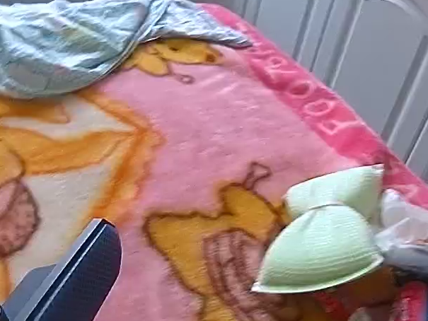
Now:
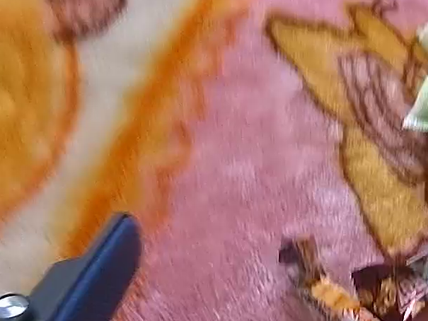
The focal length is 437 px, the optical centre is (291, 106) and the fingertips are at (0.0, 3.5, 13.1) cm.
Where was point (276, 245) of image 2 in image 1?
out of view
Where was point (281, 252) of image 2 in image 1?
out of view
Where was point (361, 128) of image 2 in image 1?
[219, 297]
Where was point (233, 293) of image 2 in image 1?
out of view
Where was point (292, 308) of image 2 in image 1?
out of view
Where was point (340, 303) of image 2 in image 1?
out of view
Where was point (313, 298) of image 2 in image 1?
out of view
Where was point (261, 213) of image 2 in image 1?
out of view
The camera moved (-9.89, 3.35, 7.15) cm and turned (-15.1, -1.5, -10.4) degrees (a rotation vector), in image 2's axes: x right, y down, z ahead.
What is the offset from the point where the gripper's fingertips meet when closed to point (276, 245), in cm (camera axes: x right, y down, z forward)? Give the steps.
Same point in image 1: out of view, so can't triangulate
Depth ≈ 17.4 cm
Right of the camera ≈ -0.6 cm
Down from the camera ≈ 5.8 cm
Offset = (right, down, depth) − fingertips = (-0.6, 5.8, 17.4) − (0.0, 3.5, 13.1) = (-0.6, 2.3, 4.3) cm
Between the fingers? no
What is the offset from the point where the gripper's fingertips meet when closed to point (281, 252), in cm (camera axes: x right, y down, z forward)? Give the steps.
Same point in image 1: out of view, so can't triangulate
Depth ≈ 16.2 cm
Right of the camera ≈ -0.4 cm
Down from the camera ≈ 5.6 cm
Offset = (right, down, depth) − fingertips = (-0.4, 5.6, 16.2) − (0.0, 3.5, 13.1) = (-0.4, 2.1, 3.1) cm
Between the fingers? no
